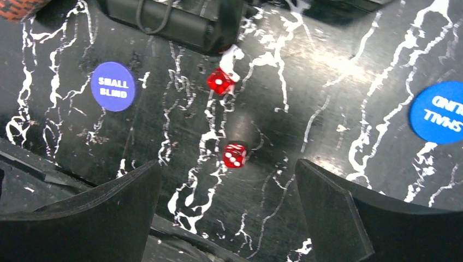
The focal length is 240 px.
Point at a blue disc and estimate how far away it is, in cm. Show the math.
Location: (436, 108)
Endpoints: (435, 84), (435, 142)
Span in the image = 142 - 84 = 58 px
Actual span ≈ 4.6 cm
Depth = focal length · actual span / span in the image = 240 · 4.6 / 58 = 19.0 cm
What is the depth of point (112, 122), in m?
0.24
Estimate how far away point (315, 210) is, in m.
0.12
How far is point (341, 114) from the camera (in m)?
0.20
